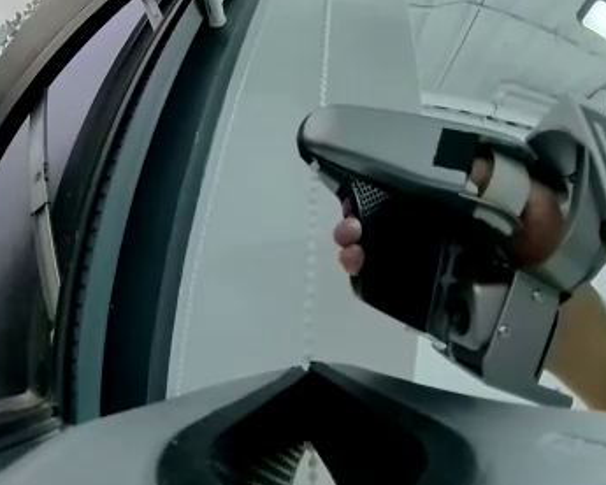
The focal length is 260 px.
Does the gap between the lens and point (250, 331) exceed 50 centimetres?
No.
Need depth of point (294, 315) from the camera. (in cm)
23.1 centimetres.
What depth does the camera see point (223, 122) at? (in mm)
273 millimetres.
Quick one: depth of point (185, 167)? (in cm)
22.7 centimetres.
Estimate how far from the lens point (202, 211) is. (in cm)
25.3 centimetres.
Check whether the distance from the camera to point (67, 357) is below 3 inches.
No.
